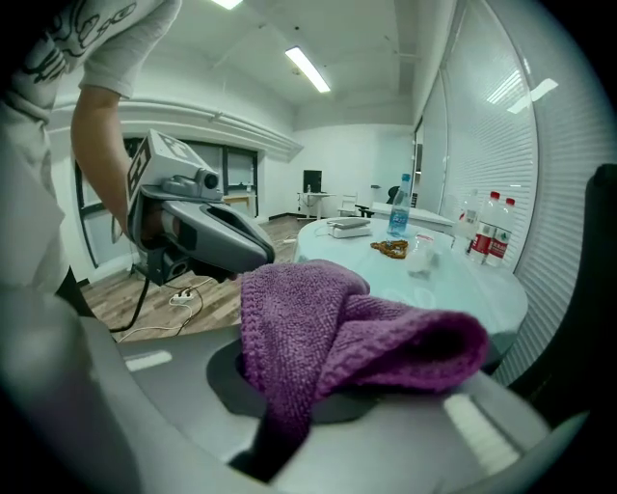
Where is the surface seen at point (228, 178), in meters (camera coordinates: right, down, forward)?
(-1.774, -1.441, 2.923)

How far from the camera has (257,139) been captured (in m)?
2.847

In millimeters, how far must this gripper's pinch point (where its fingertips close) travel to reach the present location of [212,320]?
1196

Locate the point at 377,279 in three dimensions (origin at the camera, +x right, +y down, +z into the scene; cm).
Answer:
(13.3, 6.9, 25.1)

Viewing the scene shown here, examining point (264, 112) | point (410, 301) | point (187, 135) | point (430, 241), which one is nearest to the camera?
point (410, 301)

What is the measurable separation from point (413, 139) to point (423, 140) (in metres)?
1.051

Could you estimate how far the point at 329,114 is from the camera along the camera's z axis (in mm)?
3032

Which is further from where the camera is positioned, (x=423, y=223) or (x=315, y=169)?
(x=315, y=169)

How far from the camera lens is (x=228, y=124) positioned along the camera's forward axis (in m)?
1.984

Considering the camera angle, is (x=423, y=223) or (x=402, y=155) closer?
(x=423, y=223)

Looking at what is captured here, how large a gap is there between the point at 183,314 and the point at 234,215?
136.3 cm

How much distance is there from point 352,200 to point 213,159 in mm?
3334

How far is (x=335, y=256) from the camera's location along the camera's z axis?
1.112 feet

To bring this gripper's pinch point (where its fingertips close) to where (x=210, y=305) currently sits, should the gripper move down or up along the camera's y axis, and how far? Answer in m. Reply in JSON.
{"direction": "down", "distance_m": 0.484}

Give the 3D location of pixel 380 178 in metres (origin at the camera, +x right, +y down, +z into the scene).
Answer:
(1.721, -1.472, 3.009)

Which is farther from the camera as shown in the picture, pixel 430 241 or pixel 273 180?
pixel 273 180

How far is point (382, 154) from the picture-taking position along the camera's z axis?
281.2cm

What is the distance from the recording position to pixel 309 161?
369.9 cm

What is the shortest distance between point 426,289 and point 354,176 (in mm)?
3635

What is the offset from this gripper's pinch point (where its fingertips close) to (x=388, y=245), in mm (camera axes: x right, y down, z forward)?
(242, -44, 274)

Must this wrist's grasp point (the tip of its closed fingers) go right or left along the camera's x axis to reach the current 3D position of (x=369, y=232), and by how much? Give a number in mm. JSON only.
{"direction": "right", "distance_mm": 241}

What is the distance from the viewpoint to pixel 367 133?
2.801 meters

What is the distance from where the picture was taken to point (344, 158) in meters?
3.257

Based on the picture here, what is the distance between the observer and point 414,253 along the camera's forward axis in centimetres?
25.4

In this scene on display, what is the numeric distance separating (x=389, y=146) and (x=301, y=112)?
262.5 cm

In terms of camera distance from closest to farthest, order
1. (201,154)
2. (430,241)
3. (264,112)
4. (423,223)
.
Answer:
1. (430,241)
2. (423,223)
3. (201,154)
4. (264,112)

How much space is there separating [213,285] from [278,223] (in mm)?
2598
